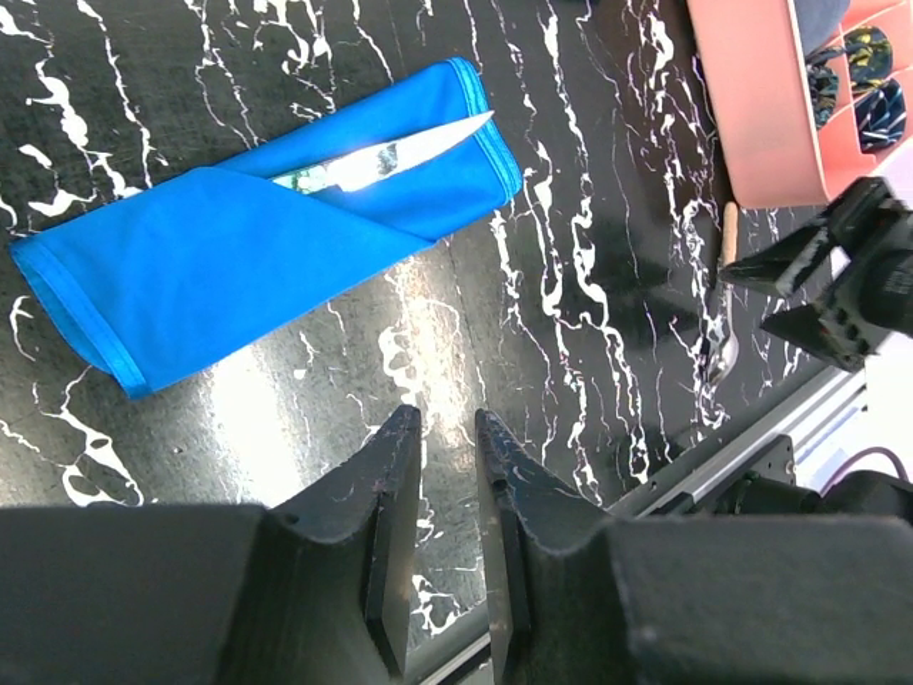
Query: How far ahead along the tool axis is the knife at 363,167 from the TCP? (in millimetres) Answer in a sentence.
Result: The forward distance from the fingertips along the gripper's axis to the knife at 363,167 is 183 millimetres.
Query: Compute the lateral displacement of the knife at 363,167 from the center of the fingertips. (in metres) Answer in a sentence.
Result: With respect to the gripper tips, the lateral displacement of the knife at 363,167 is 0.050 metres left.
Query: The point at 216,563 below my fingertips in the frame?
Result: Yes.
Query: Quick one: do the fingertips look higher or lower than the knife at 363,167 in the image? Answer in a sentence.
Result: In the image, the fingertips appear lower than the knife at 363,167.
